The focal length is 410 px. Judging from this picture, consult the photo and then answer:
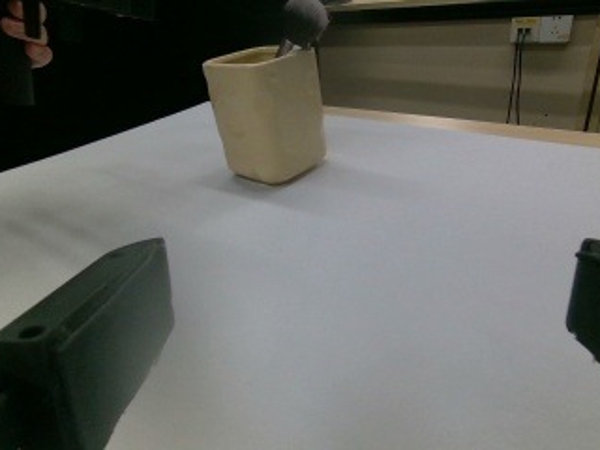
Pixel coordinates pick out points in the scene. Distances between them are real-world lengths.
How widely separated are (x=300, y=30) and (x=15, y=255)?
29.3 cm

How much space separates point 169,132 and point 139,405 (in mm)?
463

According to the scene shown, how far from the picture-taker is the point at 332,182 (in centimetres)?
36.8

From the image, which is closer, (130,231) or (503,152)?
(130,231)

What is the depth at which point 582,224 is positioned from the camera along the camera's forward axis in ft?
0.843

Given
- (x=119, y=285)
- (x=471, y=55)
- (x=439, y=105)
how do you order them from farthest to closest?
(x=439, y=105), (x=471, y=55), (x=119, y=285)

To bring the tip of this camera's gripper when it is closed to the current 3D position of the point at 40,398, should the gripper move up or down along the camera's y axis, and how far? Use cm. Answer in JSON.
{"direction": "down", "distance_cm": 1.7}

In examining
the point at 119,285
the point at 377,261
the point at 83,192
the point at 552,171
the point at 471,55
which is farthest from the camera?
the point at 471,55

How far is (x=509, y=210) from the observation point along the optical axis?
11.24 inches

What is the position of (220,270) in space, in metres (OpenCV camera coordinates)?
(-0.053, 0.031, 0.278)

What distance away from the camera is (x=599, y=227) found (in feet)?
0.825

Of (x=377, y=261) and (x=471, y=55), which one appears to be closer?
(x=377, y=261)

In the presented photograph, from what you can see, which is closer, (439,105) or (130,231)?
(130,231)

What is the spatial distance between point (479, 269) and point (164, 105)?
86.6cm

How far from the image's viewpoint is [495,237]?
261 mm

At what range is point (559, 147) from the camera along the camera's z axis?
0.365m

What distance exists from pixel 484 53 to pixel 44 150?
4.287 ft

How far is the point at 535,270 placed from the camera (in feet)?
0.743

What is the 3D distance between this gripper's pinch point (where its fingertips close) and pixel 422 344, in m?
0.109

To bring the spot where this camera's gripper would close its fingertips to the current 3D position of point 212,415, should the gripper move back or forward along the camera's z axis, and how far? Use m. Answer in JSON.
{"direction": "forward", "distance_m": 0.073}

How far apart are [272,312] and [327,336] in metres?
0.038

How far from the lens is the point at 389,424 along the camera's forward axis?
16.4 cm

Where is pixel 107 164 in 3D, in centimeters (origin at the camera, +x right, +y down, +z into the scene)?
(-22.9, -7.3, 50.7)

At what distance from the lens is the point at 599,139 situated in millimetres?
411

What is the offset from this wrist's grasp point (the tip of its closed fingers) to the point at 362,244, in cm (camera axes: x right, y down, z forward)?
(2.6, 0.7, 16.7)

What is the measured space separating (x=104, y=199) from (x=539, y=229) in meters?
0.383

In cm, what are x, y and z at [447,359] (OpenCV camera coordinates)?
(6.9, 6.3, 18.7)
